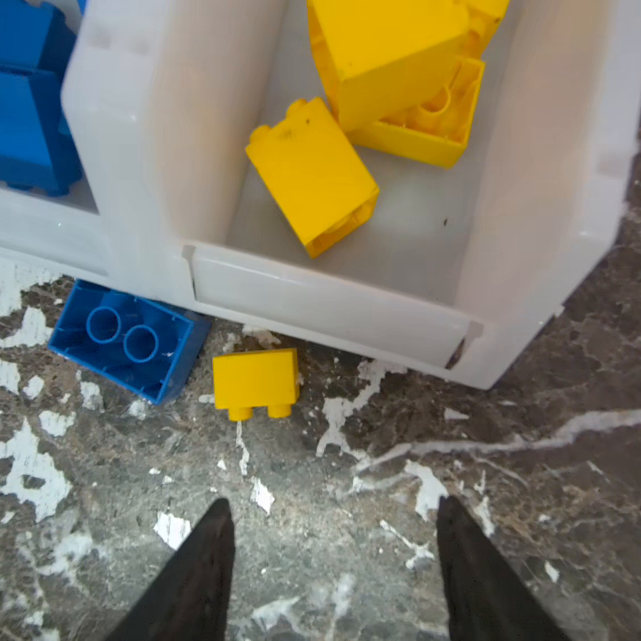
Nudging the loose blue lego located at (x=129, y=347) so it sits nearer the image's vertical centre line means moving it which way, left or right?
a. left b. right
b

Suppose a fan blew on the loose blue lego located at (x=129, y=347) from the side that faces the centre of the picture. Which way would it get pushed, left or right?
a. right b. left
b

